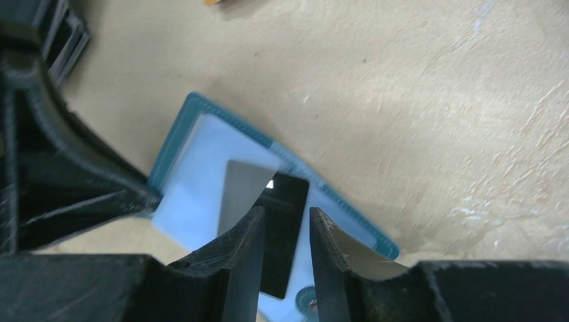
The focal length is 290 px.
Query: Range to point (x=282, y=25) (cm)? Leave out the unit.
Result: 17.9
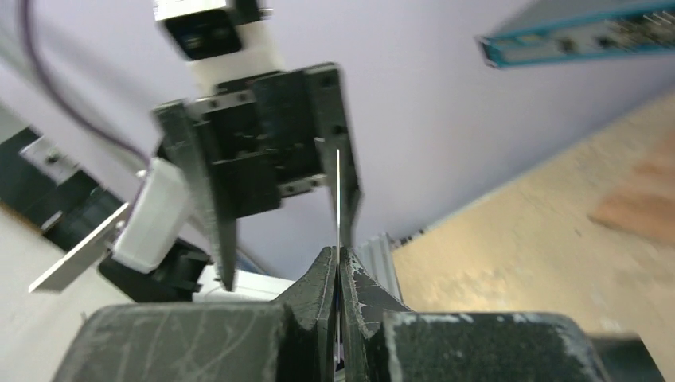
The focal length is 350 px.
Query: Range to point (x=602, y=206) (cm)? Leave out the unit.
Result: 50.6
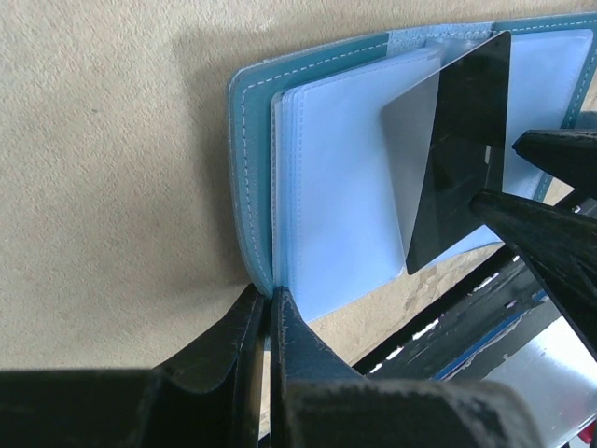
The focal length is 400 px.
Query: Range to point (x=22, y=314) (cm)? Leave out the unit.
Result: 11.9
